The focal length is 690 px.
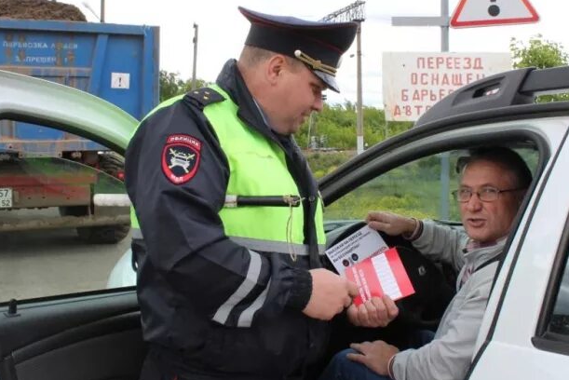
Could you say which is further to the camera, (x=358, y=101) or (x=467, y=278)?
(x=358, y=101)

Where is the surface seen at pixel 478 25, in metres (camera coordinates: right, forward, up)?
(1.38, 4.95, 1.17)

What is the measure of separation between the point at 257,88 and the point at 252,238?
401 mm

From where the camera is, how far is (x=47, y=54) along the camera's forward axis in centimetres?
750

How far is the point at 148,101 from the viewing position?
803cm

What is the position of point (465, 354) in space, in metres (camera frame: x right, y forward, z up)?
(0.45, 1.74, -0.41)

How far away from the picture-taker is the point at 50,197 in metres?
2.36

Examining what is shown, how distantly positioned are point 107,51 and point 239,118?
21.3 ft

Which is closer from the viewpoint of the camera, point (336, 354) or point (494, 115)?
point (494, 115)

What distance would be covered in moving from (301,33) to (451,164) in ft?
3.19

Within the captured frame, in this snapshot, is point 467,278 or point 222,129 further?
point 467,278

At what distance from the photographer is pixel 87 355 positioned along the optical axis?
6.85 ft

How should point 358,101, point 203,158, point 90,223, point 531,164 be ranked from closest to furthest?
point 203,158, point 531,164, point 90,223, point 358,101

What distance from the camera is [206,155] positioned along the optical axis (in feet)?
5.19

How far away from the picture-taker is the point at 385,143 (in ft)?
7.41

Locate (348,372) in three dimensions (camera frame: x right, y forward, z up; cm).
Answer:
(21, 234, -61)

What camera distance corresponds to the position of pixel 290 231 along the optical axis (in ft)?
5.66

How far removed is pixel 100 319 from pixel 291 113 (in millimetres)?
908

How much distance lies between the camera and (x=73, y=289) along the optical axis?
2.21m

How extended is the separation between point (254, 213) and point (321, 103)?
1.34 feet

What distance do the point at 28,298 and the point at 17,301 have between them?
47 millimetres

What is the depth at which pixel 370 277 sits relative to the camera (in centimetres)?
227

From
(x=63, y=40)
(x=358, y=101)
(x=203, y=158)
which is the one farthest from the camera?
(x=358, y=101)
